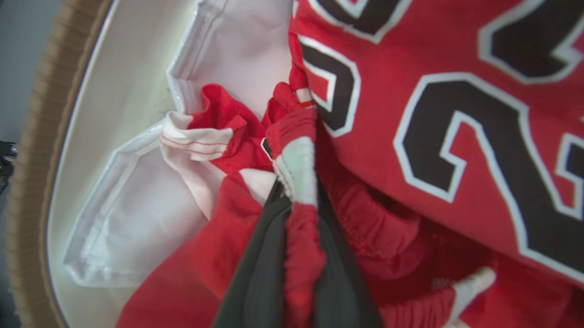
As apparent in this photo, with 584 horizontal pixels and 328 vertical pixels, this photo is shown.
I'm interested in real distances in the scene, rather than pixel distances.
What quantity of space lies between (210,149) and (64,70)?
6.6cm

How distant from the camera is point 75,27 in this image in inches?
2.76

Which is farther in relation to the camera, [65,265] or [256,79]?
[256,79]

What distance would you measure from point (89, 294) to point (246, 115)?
0.377ft

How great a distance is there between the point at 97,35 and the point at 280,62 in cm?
9.7

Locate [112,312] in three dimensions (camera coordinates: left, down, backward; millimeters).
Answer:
(82, 71, -96)

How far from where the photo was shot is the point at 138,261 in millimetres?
107

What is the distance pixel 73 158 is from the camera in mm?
85

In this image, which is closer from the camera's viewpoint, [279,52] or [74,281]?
[74,281]

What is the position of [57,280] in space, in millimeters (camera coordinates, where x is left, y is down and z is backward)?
(96, 51, -84)

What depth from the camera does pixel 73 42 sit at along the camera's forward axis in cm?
7.2

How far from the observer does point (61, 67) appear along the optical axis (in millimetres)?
72

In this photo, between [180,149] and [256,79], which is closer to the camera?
[180,149]

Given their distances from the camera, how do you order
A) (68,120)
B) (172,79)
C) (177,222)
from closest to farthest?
(68,120), (172,79), (177,222)

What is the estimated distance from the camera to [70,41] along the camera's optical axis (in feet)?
0.231

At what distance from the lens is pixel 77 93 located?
0.262 feet

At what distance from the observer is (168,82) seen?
10.4 centimetres

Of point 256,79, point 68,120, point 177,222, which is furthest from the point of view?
point 256,79

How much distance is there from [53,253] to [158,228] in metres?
0.041

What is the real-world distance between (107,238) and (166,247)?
2.8cm

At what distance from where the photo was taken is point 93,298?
93 mm

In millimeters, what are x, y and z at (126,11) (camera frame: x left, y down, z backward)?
(62, -55, -80)

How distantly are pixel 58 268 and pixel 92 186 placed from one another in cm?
3.5
